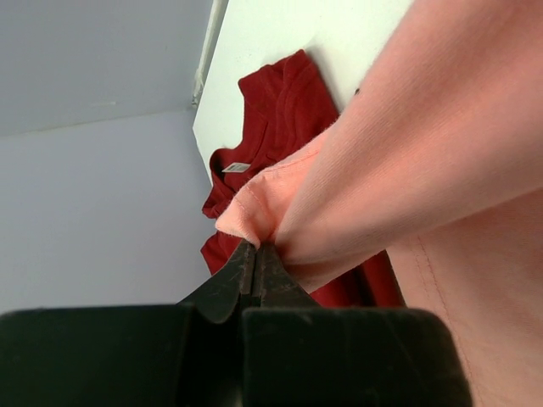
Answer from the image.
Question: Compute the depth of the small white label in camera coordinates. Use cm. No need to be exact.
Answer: about 29cm

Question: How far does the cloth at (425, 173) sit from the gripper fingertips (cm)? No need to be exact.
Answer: about 8cm

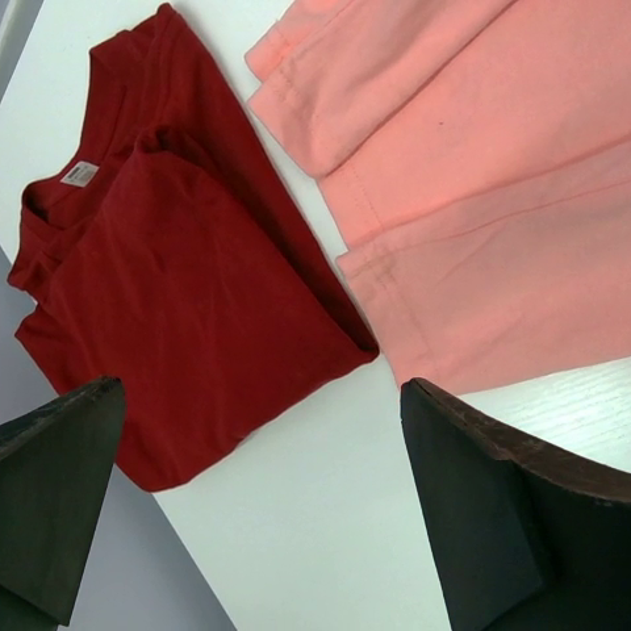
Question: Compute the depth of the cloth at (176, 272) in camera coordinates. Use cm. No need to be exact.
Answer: about 34cm

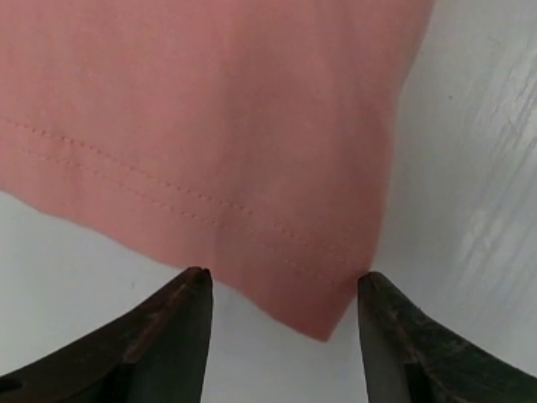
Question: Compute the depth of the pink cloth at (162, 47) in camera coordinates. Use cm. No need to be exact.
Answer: about 14cm

